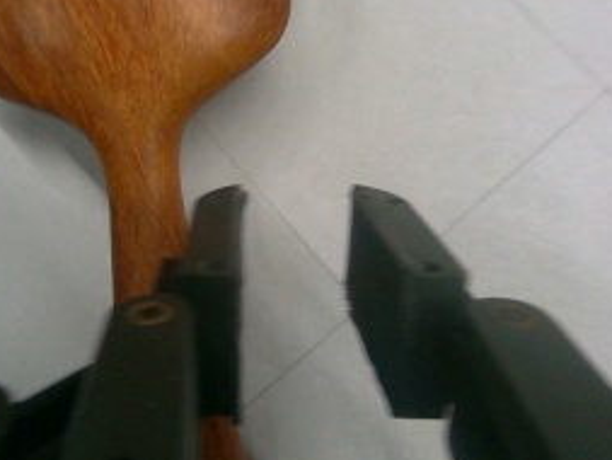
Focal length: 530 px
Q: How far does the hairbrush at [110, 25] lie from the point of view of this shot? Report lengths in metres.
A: 0.111m
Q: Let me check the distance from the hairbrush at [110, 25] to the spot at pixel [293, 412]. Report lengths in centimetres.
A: 10.7cm
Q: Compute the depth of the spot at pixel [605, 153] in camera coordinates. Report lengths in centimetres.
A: 15.4cm
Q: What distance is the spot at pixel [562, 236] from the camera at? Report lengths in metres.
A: 0.151m
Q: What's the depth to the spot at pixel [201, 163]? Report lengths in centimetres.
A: 14.7cm
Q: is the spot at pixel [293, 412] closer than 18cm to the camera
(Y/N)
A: Y
